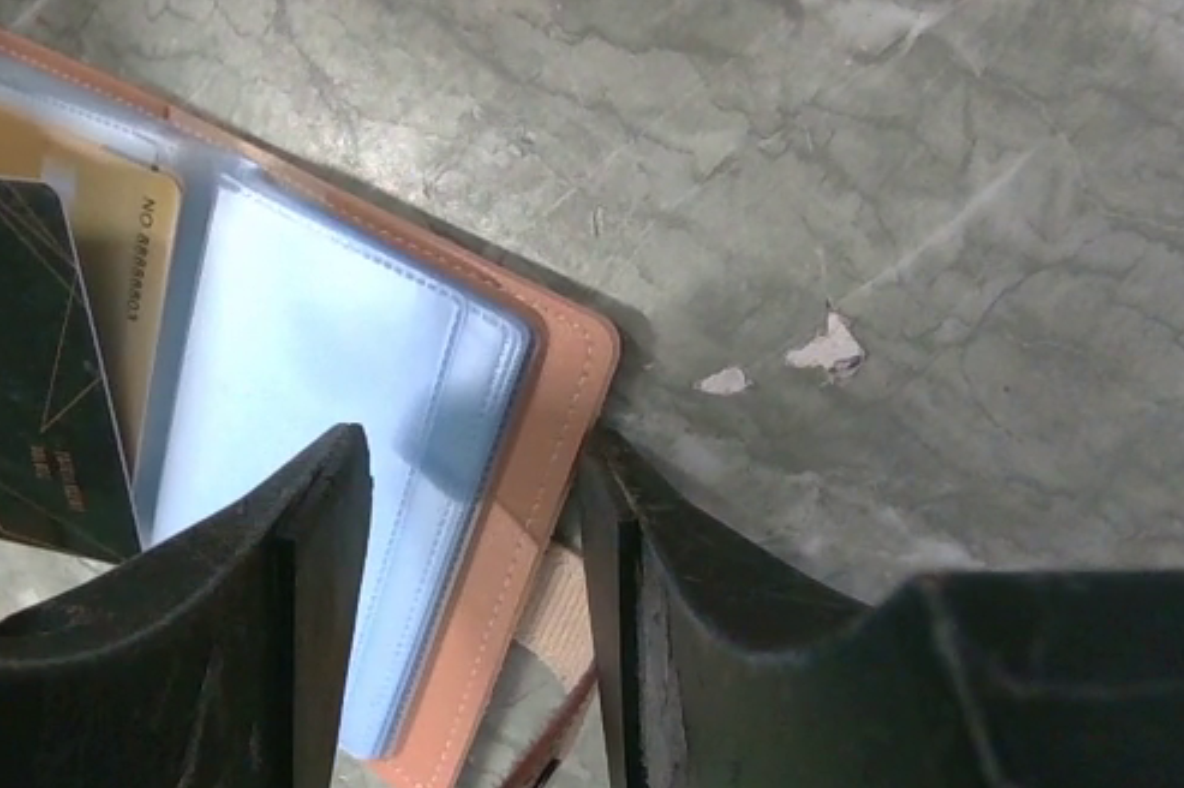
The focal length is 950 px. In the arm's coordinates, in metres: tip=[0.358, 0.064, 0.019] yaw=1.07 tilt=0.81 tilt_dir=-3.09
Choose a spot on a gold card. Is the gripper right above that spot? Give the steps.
Gold card: pixel (121, 205)
Where the gripper would land: (493, 434)
Offset right in the image ≈ -0.076 m
Offset up in the image ≈ 0.033 m
Image right, in the arm's axes = (cos(yaw), sin(yaw)) = (cos(1.07), sin(1.07)) = (0.480, 0.877)
Image up, in the arm's axes = (-sin(yaw), cos(yaw)) = (-0.877, 0.480)
Move = offset right × image right + offset up × image up = -0.076 × (0.480, 0.877) + 0.033 × (-0.877, 0.480) = (-0.065, -0.051) m
Goal = tip + move = (0.358, 0.064) + (-0.065, -0.051) = (0.293, 0.013) m
Distance to move = √((-0.065)² + (-0.051)²) = 0.083 m
Lined up (within 0.02 m)? 0.083 ≥ 0.02, so no
